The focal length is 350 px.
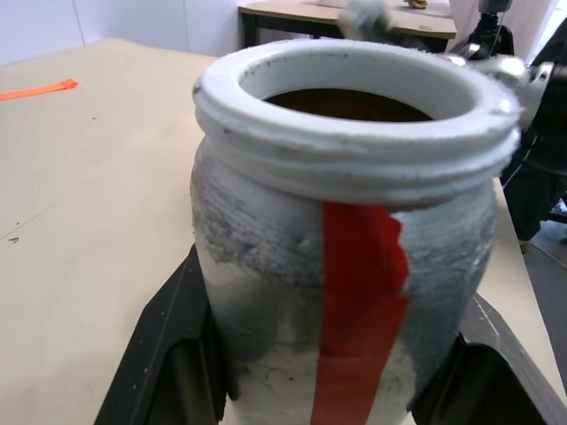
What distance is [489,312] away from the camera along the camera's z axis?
0.07 meters

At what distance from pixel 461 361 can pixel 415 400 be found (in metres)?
0.01

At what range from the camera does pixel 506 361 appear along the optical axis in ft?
0.19

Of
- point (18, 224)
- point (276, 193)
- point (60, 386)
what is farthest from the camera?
point (18, 224)

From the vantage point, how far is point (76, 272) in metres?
0.24

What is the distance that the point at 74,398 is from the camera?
17.4cm

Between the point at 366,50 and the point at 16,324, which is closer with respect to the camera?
the point at 366,50

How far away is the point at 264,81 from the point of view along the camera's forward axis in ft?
0.20

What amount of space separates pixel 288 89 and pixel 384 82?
0.02 m

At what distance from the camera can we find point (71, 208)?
29.7 centimetres

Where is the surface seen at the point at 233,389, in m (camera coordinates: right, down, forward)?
(-0.010, 0.034, 0.068)

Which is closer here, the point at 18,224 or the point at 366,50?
the point at 366,50

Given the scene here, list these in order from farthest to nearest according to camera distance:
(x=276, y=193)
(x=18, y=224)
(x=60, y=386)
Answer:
(x=18, y=224) → (x=60, y=386) → (x=276, y=193)

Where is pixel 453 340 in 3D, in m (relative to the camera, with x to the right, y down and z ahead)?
(0.029, 0.022, 0.060)

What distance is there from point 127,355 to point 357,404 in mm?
40

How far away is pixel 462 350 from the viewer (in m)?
0.06

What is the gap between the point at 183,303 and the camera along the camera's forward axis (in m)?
0.06

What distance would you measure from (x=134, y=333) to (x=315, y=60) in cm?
5.8

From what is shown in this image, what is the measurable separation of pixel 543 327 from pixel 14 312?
331 mm

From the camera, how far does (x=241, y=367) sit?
0.06 m

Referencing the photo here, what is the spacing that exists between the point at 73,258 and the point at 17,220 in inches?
3.03

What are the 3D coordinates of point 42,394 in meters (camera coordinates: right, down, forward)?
(-0.122, 0.092, 0.176)

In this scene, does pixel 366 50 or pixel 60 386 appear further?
pixel 60 386
